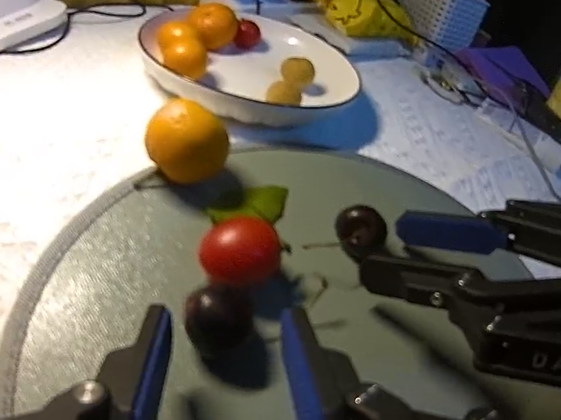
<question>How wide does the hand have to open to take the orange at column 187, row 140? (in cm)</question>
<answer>3.7</answer>
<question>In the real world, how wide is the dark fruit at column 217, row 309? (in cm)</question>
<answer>2.5</answer>
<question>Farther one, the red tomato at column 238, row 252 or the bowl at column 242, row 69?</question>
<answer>bowl</answer>
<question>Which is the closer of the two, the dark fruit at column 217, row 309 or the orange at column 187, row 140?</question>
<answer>dark fruit</answer>
